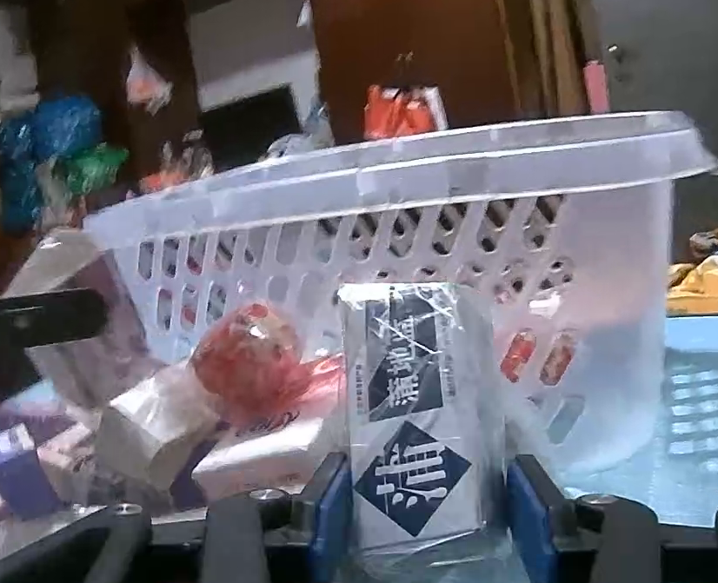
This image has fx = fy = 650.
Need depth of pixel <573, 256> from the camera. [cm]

Around 21.2 cm.

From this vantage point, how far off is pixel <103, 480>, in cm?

Pixel <103, 480> sits about 23.1 cm away.

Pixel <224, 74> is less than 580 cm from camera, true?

Yes

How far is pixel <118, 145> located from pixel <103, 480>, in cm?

333.8 cm

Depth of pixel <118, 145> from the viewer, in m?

About 3.234 m.

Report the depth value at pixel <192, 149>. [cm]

332.0 cm.

